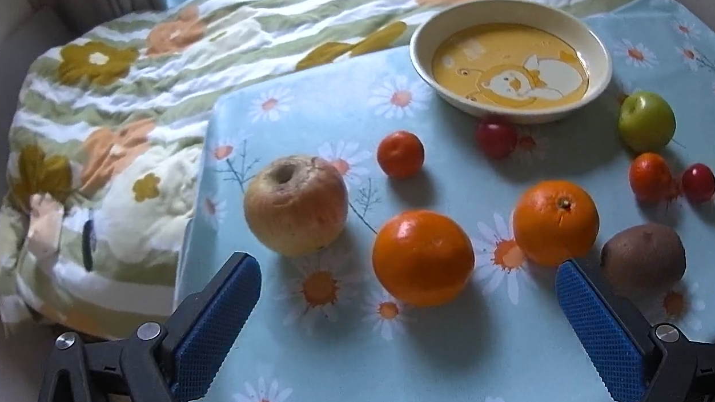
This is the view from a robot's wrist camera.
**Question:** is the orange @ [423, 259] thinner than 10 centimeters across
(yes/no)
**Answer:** Yes

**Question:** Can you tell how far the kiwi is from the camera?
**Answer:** About 17.6 centimeters

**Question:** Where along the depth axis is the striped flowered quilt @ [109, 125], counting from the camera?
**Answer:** About 68.6 centimeters

